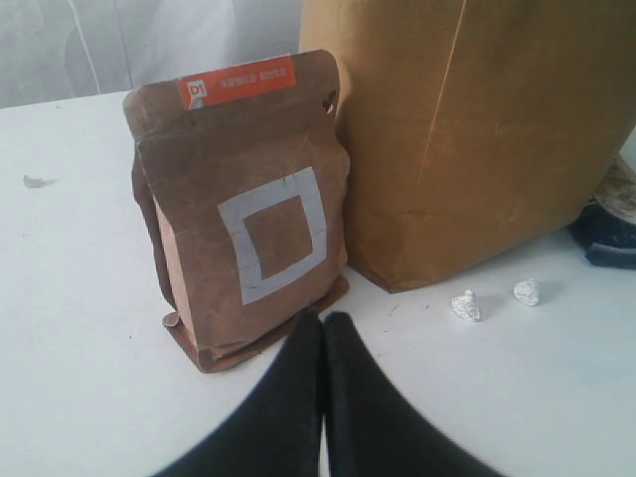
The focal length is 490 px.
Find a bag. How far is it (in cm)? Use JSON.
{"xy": [241, 166], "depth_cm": 24.8}
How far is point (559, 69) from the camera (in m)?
0.256
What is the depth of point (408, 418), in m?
0.073
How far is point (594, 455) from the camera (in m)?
0.253
